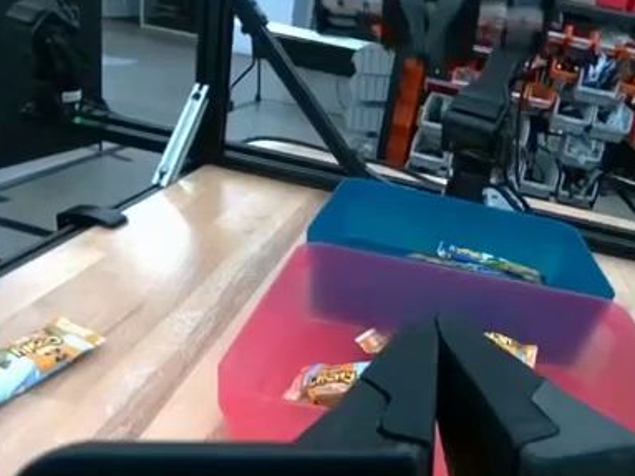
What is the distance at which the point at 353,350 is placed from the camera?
1.358ft

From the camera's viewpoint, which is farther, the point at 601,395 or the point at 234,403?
the point at 601,395

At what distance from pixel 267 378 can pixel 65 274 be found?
20.9 centimetres

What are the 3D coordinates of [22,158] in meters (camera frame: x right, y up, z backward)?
(-1.499, 0.408, -2.939)

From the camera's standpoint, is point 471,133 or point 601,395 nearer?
point 601,395

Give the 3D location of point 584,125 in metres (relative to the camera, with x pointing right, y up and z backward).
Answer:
(1.047, 0.443, -2.000)

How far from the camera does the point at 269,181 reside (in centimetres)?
74.9

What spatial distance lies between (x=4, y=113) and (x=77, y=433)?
9.410 feet

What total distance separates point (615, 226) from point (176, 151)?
0.613 metres

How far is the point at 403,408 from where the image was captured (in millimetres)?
65

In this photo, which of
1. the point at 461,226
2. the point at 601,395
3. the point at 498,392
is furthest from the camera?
the point at 461,226

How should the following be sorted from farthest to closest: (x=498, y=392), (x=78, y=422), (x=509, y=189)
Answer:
(x=509, y=189)
(x=78, y=422)
(x=498, y=392)

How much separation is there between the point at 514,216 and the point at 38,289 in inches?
17.54

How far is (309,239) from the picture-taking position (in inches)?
18.50

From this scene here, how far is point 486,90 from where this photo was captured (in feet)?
2.135

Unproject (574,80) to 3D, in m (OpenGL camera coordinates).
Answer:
(1.018, 0.625, -2.023)

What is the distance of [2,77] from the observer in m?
2.674

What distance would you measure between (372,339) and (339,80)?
129.10 inches

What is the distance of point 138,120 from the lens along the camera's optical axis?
2.722 feet

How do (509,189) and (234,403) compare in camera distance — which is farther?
(509,189)

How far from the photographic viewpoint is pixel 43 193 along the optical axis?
282.7cm

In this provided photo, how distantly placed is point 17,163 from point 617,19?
9.441 feet

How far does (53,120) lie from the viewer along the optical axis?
32.92 inches
